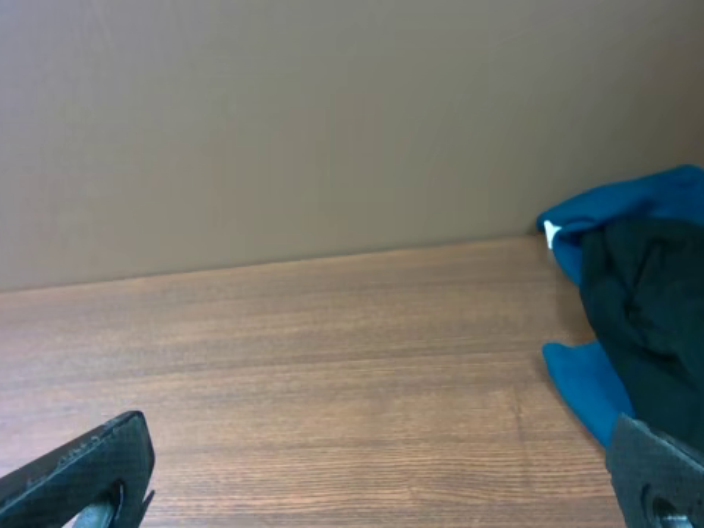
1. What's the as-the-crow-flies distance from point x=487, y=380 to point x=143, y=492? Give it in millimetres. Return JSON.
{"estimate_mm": 319}
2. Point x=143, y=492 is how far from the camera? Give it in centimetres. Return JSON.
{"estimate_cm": 9.6}
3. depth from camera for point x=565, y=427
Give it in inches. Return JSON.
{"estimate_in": 12.5}
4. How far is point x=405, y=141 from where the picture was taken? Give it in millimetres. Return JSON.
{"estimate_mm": 564}
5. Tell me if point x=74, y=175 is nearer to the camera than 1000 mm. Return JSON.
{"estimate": true}
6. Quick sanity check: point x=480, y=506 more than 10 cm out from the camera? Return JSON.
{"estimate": true}
